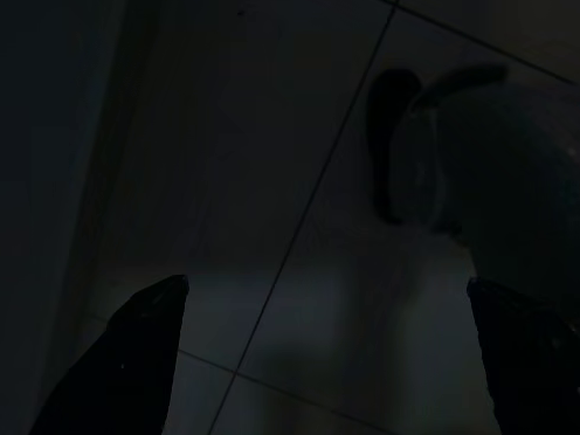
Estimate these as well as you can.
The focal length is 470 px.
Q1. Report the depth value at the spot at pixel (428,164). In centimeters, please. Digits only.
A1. 26.7

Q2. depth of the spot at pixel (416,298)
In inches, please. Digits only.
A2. 24.5

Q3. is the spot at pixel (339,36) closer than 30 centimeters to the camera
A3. No

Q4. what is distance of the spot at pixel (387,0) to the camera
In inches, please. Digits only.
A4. 20.8

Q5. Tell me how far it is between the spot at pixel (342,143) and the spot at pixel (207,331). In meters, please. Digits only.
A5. 0.324

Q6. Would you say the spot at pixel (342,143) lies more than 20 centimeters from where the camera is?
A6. Yes

